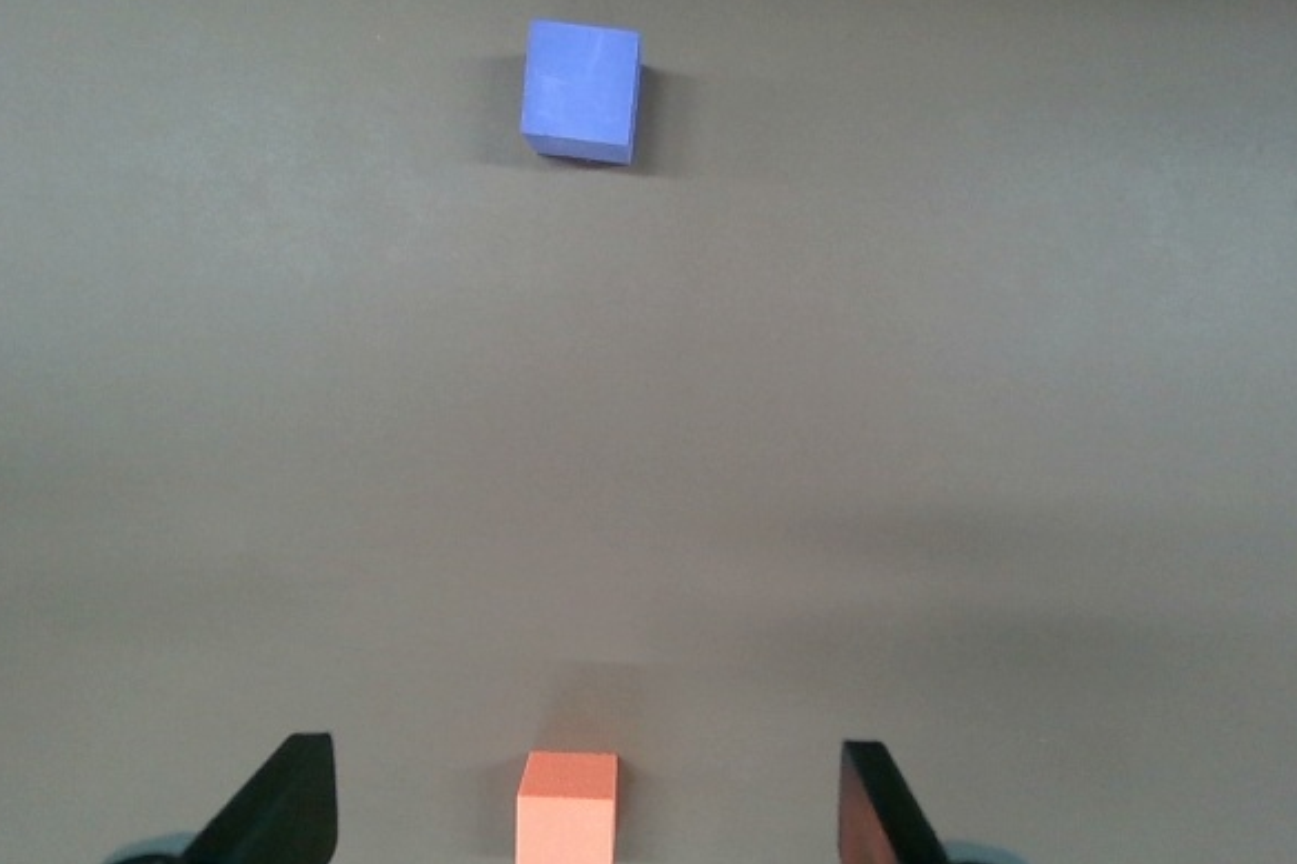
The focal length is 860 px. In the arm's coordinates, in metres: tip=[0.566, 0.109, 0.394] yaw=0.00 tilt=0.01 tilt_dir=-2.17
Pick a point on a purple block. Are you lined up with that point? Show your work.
Purple block: pixel (585, 92)
Going straight down, the gripper lands at: (632, 461)
Offset right in the image ≈ -0.020 m
Offset up in the image ≈ 0.211 m
Image right, in the arm's axes = (cos(yaw), sin(yaw)) = (cos(0.00), sin(0.00)) = (1.000, 0.000)
Image up, in the arm's axes = (-sin(yaw), cos(yaw)) = (0.000, 1.000)
Move = offset right · image right + offset up · image up = -0.020 · (1.000, 0.000) + 0.211 · (0.000, 1.000) = (-0.020, 0.211) m
New position = tip + move = (0.566, 0.109) + (-0.020, 0.211) = (0.546, 0.320) m
Distance to move = √((-0.020)² + 0.211²) = 0.212 m
Lined up (within 0.02 m)? 0.212 ≥ 0.02, so no
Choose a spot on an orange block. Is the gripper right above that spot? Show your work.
Orange block: pixel (567, 820)
Going straight down, the gripper lands at: (632, 461)
Offset right in the image ≈ -0.044 m
Offset up in the image ≈ -0.218 m
Image right, in the arm's axes = (cos(yaw), sin(yaw)) = (cos(0.00), sin(0.00)) = (1.000, 0.000)
Image up, in the arm's axes = (-sin(yaw), cos(yaw)) = (0.000, 1.000)
Move = offset right · image right + offset up · image up = -0.044 · (1.000, 0.000) + (-0.218) · (0.000, 1.000) = (-0.044, -0.218) m
New position = tip + move = (0.566, 0.109) + (-0.044, -0.218) = (0.522, -0.109) m
Distance to move = √((-0.044)² + (-0.218)²) = 0.222 m
Lined up (within 0.02 m)? 0.222 ≥ 0.02, so no
